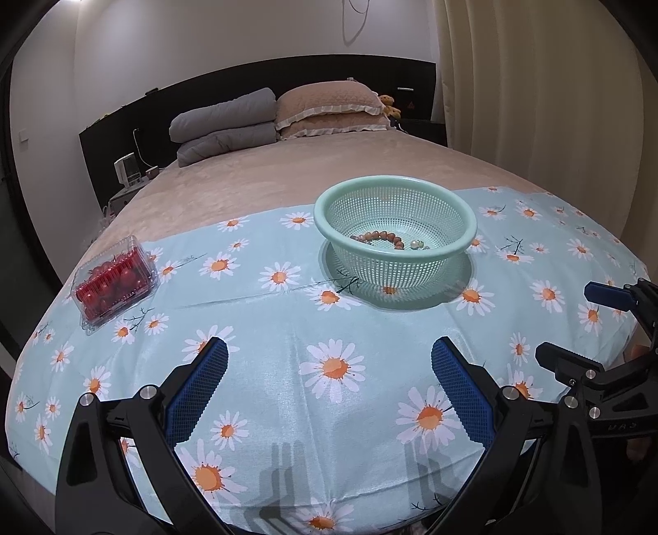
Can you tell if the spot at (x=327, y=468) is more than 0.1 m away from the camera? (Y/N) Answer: Y
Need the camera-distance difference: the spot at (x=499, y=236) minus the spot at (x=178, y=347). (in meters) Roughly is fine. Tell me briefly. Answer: 0.13 m behind.
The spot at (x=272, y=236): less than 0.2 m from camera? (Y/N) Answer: N
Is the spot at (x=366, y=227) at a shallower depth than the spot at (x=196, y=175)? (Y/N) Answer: Y
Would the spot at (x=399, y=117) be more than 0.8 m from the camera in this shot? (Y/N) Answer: Y
